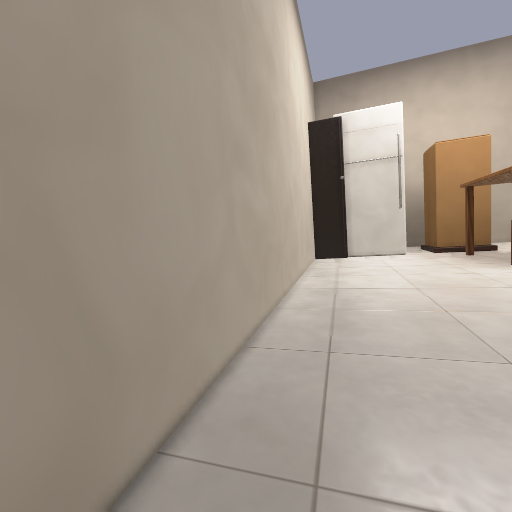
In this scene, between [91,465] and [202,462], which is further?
[202,462]

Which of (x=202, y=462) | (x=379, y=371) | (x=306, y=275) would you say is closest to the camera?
(x=202, y=462)

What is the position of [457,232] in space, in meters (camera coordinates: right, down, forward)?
(2.278, -0.266, 3.043)

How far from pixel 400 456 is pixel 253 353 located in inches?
18.99

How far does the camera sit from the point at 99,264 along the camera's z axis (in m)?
0.387

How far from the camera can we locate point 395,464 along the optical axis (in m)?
0.425

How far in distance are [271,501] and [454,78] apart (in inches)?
202.93

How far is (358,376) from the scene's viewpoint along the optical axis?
68.1 cm

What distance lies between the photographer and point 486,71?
11.874 feet

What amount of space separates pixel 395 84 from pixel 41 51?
15.949 feet

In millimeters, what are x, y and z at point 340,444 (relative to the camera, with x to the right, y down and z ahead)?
(148, 331, 472)

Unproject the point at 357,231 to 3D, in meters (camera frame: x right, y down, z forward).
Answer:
(1.229, -0.297, 3.259)

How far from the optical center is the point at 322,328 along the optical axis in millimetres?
1025

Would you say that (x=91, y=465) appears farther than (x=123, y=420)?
No

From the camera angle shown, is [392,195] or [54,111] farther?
[392,195]

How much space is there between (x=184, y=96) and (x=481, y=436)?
0.895 m

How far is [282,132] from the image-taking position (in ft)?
5.635

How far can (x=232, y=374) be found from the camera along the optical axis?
736 mm

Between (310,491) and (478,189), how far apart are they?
143.06 inches

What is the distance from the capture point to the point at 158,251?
51.2cm

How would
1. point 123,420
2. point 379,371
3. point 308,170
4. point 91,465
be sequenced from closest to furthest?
point 91,465
point 123,420
point 379,371
point 308,170

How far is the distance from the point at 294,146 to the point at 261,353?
1.796m

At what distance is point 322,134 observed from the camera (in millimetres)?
3191
